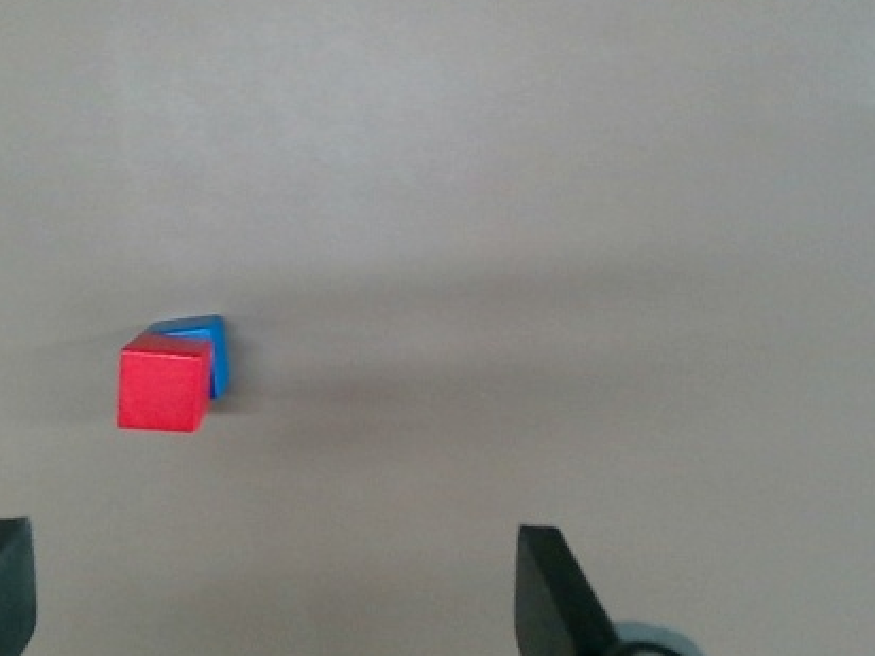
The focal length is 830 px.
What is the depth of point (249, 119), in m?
0.575
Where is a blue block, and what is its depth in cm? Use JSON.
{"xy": [207, 325], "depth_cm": 55.7}
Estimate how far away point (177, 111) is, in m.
0.575
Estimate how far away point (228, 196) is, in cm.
58.0
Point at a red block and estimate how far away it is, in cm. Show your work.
Pixel: (164, 372)
Edge pixels: (120, 380), (209, 385)
Apparent size = √((209 - 120)² + (385 - 380)²) = 89 px
True size ≈ 5.3 cm
Depth = focal length × true size / apparent size = 830 × 5.3 / 89 = 49.4 cm
